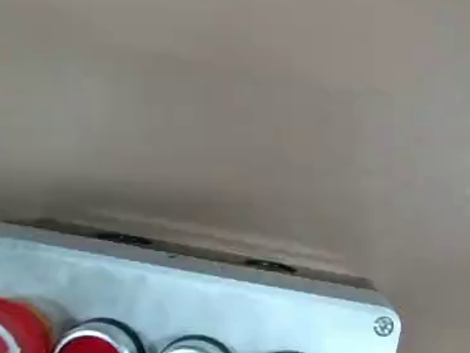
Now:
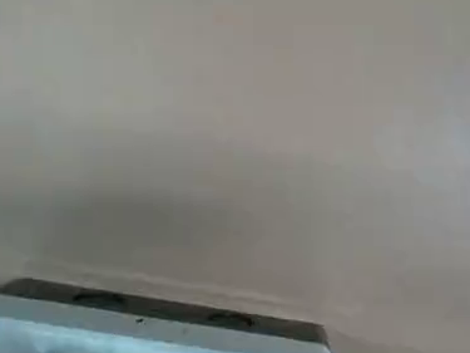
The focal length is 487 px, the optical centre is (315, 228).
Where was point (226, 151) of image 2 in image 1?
[269, 80]
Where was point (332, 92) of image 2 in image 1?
[389, 18]
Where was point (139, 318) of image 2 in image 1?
[171, 255]
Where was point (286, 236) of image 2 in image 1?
[332, 178]
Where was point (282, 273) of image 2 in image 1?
[326, 219]
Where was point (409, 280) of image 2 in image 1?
[465, 232]
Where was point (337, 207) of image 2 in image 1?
[390, 148]
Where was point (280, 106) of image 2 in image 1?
[330, 32]
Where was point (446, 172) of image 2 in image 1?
out of view
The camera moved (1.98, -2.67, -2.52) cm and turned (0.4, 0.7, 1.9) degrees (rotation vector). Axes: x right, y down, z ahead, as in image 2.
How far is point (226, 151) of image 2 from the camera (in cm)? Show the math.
In image 1: (269, 80)
Lens distortion: small
With the camera's turn undone = (269, 80) rotated by (-0.4, -0.7, -1.9) degrees = (258, 85)
Disparity in y = 85 − 151 = -66 px
Pixels from centre = 85 − 228 = -143 px
Depth = (focal length × move down − pixels from centre × move ahead) ÷ disparity = (487 × (-2.67) − (-143) × (-2.52)) ÷ (-66) = (-1300.29 − 360.36) ÷ (-66) = -1660.65 ÷ (-66) = 25.2 cm
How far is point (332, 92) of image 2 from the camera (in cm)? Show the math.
In image 1: (389, 18)
Lens distortion: small
With the camera's turn undone = (389, 18) rotated by (-0.4, -0.7, -1.9) degrees = (376, 20)
Disparity in y = 20 − 92 = -72 px
Pixels from centre = 20 − 228 = -208 px
Depth = (focal length × move down − pixels from centre × move ahead) ÷ disparity = (487 × (-2.67) − (-208) × (-2.52)) ÷ (-72) = (-1300.29 − 524.16) ÷ (-72) = -1824.45 ÷ (-72) = 25.3 cm
